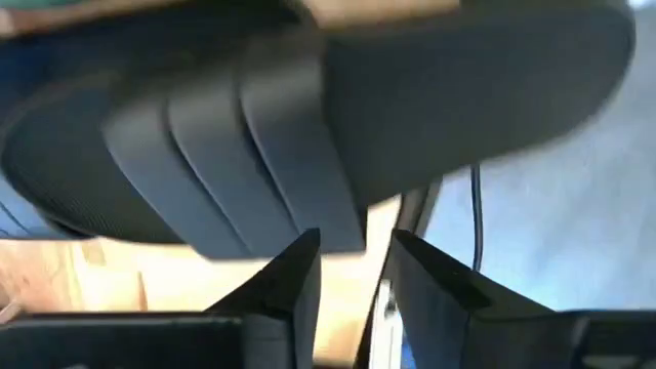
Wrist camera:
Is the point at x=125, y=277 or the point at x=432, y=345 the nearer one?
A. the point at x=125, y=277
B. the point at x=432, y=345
B
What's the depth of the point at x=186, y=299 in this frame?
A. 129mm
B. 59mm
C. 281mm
C
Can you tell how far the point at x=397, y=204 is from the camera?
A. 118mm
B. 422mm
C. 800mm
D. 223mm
D
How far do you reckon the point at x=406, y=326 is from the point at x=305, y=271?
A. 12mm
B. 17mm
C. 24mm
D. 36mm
D
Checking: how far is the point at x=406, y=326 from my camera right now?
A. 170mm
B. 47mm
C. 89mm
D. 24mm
C
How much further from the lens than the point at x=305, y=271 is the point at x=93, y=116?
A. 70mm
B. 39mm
A
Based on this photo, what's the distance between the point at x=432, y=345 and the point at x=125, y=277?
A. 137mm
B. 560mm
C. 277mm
C
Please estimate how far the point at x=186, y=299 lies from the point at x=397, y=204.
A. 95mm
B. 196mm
B
